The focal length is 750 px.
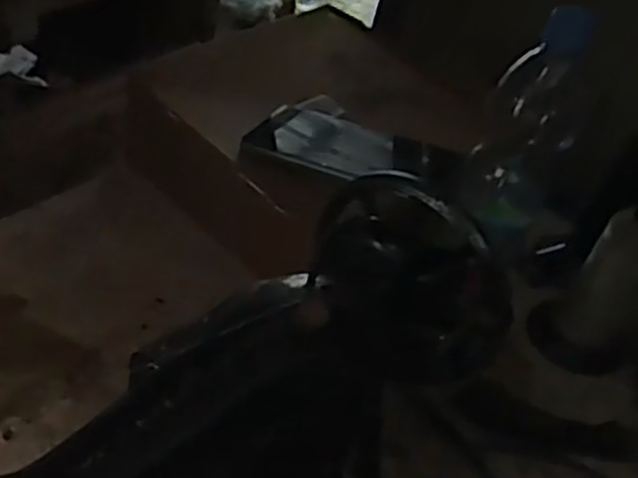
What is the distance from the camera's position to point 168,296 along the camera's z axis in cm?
58.9

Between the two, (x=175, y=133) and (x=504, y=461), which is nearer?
(x=504, y=461)

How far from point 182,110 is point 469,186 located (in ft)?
0.78

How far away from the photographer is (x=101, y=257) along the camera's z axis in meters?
0.62

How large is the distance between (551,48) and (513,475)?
291 millimetres

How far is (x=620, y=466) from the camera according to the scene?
54.5 centimetres

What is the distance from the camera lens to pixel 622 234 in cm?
57.1

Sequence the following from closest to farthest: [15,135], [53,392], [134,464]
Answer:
1. [134,464]
2. [53,392]
3. [15,135]

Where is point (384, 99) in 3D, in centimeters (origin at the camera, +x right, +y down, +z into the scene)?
(5.7, -12.6, 71.8)

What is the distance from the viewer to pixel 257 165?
24.07 inches

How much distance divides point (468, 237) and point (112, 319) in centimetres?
29.4

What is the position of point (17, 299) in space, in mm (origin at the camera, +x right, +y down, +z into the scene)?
(-239, 47, 569)

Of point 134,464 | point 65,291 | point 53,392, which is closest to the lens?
point 134,464

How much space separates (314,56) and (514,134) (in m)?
0.23

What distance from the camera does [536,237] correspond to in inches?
28.41

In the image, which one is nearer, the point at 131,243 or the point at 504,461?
the point at 504,461

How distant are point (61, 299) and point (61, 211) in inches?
4.33

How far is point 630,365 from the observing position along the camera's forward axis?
639 millimetres

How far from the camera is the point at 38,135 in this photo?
0.77m

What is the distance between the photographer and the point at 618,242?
0.57 m

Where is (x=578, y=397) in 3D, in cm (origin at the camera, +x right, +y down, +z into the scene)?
(19.7, 12.3, 59.4)

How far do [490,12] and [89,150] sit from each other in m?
0.47

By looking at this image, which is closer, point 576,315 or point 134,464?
point 134,464
